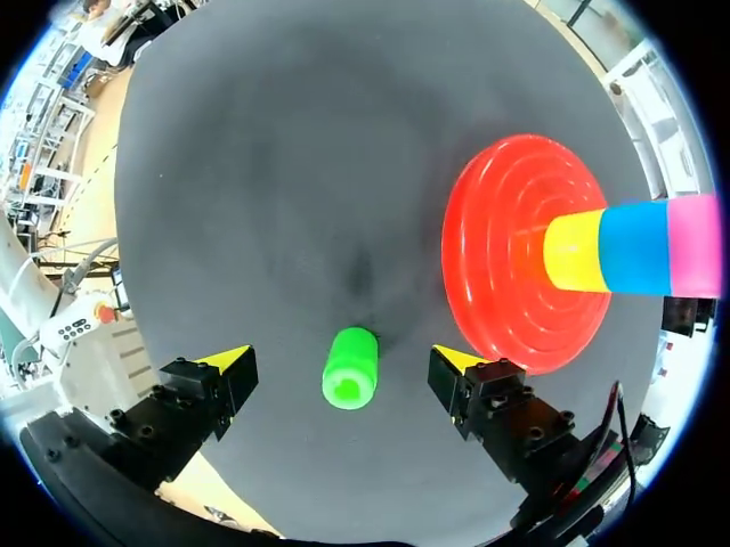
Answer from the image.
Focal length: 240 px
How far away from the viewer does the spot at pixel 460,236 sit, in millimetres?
about 115mm

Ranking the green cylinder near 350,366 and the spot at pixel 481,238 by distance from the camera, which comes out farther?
the spot at pixel 481,238

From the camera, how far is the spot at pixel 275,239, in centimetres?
about 14cm

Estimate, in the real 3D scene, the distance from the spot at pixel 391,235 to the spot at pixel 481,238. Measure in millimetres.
about 51mm

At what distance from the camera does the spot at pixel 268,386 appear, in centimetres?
about 15cm

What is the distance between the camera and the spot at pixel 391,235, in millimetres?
about 138mm

